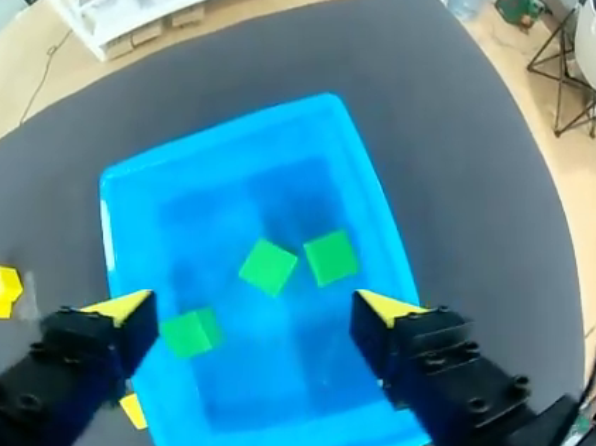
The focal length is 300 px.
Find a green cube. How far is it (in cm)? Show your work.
Location: (270, 266)
Edges: (256, 287), (279, 247)
Span in the image = √((279 - 256)² + (287 - 247)²) = 46 px
Physical span ≈ 3.0 cm
Distance = focal length · physical span / span in the image = 300 · 3.0 / 46 = 19.6 cm
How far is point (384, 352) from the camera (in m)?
0.078
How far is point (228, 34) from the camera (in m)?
0.299
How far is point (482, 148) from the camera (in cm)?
22.0
